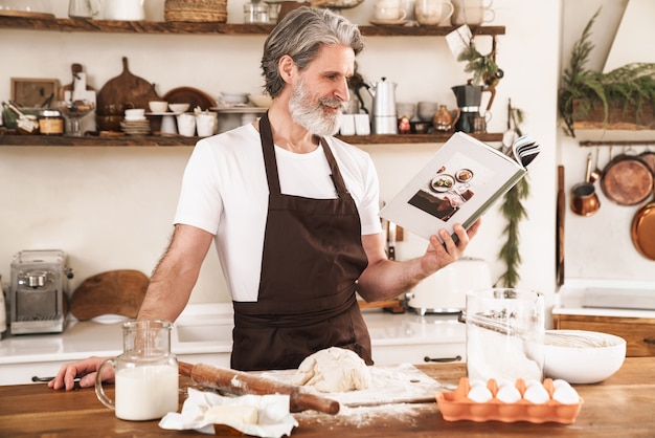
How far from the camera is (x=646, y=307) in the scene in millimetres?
4145

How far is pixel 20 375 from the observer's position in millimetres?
3389

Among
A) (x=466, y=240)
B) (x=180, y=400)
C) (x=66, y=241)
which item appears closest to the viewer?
(x=180, y=400)

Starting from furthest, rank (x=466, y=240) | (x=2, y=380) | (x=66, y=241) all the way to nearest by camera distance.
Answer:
(x=66, y=241), (x=2, y=380), (x=466, y=240)

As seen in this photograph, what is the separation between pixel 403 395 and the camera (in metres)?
1.94

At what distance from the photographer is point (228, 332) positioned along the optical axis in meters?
3.98

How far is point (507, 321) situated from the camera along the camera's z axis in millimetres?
1858

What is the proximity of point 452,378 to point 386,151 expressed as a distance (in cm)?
230

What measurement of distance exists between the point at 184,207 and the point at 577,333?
1.20 meters

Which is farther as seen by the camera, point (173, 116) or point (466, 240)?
point (173, 116)

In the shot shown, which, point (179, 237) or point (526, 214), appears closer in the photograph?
point (179, 237)

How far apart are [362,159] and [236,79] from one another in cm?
136

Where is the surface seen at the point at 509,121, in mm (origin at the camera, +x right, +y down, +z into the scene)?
(915, -493, 4277)

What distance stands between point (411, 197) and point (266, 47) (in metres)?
0.85

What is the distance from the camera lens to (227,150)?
2693 mm

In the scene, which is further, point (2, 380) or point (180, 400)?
point (2, 380)

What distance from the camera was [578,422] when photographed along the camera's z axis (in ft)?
5.82

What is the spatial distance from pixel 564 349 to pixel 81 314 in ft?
8.60

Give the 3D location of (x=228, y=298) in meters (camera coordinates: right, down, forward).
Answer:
(-0.48, 0.39, 4.16)

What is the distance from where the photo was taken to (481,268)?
4012 mm

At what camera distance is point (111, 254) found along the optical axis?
160 inches

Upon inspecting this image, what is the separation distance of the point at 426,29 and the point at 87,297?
2030 mm

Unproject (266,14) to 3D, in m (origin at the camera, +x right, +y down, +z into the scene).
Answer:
(-0.28, -0.94, 3.90)
